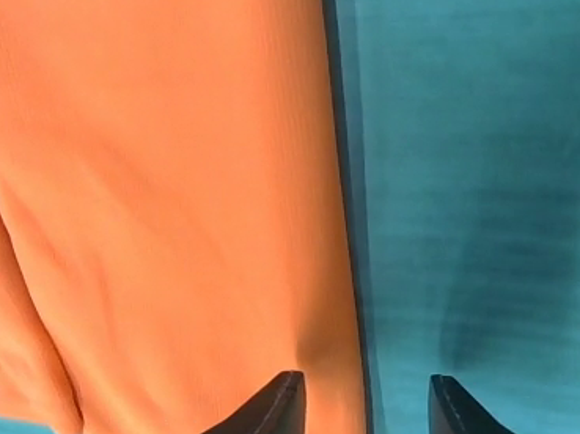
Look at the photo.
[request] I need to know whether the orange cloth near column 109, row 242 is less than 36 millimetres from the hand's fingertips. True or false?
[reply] False
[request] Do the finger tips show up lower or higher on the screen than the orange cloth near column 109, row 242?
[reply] Lower
